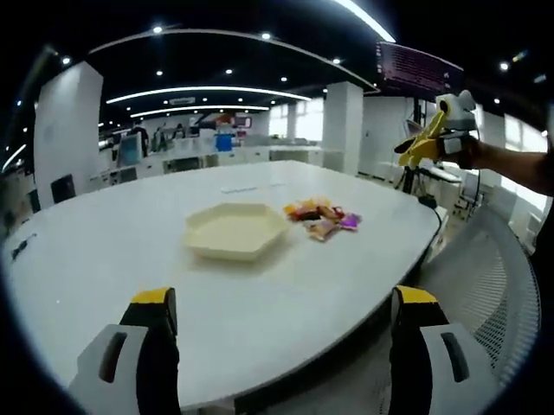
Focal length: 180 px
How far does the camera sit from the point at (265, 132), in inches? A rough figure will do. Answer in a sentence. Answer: The point at (265, 132) has a depth from the camera of 211in.
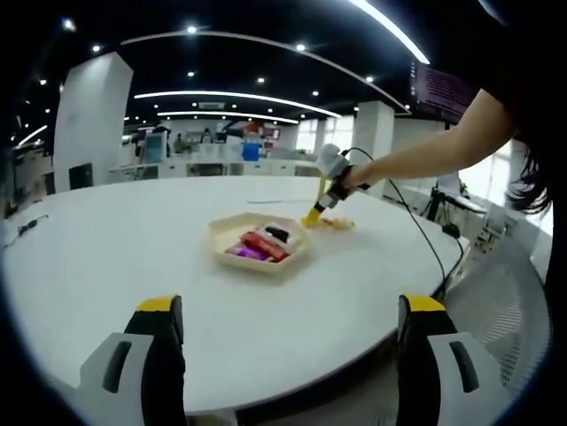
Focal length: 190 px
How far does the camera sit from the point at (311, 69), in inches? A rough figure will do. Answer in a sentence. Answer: The point at (311, 69) has a depth from the camera of 113in.
